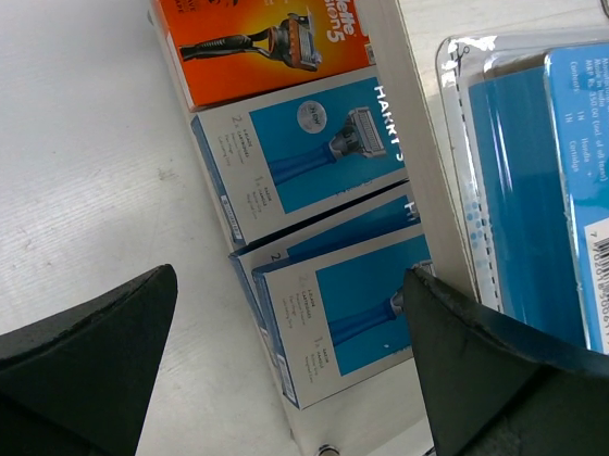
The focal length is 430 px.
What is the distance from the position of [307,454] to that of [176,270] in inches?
8.56

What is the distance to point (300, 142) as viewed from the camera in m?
0.368

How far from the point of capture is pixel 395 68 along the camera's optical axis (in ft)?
0.385

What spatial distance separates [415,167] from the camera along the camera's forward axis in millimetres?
123

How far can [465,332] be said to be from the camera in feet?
0.305

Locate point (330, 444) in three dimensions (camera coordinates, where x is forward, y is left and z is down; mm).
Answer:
(416, -25, 212)

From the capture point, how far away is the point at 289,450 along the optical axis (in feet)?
1.544

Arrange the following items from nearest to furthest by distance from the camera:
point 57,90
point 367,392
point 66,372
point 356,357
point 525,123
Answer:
point 66,372 < point 525,123 < point 356,357 < point 57,90 < point 367,392

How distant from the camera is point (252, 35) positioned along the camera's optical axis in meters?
0.361

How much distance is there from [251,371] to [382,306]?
17.5cm

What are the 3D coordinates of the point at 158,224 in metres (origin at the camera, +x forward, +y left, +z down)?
(0.417, 0.143, -0.004)

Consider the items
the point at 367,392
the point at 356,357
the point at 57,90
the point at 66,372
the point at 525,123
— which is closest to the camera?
the point at 66,372

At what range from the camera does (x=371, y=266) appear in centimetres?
35.7

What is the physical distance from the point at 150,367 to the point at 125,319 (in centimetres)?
2.5

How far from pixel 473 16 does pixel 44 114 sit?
15.12 inches

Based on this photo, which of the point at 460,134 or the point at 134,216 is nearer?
the point at 460,134

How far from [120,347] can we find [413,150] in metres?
0.094

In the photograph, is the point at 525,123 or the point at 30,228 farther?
the point at 30,228

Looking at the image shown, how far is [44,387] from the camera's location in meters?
0.074

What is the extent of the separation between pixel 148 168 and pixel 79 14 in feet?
0.500

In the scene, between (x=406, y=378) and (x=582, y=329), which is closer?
(x=582, y=329)

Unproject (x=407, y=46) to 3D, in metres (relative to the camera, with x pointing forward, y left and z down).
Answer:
(0.111, -0.027, -0.048)

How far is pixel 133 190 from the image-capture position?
0.408 m
